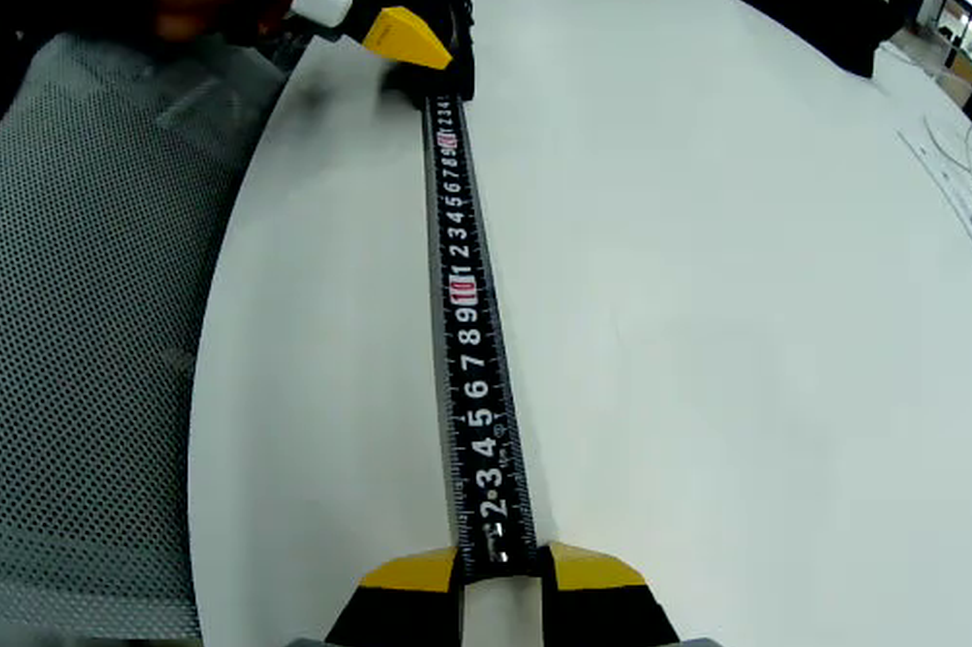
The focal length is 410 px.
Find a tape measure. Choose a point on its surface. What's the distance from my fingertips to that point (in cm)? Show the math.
Where the fingertips would meet: pixel (501, 544), depth ≈ 12.5 cm
Tape measure: pixel (488, 494), depth ≈ 12.5 cm
Forward = object depth - fingertip depth = 12.5 - 12.5 = 0.0 cm
Right of the fingertips ≈ -0.4 cm
Down from the fingertips ≈ -1.8 cm
Total distance = sqrt(forward^2 + right^2 + down^2) = sqrt(0.0^2 + (-0.4)^2 + (-1.8)^2) = 1.8 cm
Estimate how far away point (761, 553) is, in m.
0.11
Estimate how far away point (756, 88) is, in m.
0.22
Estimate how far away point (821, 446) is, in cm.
12.4
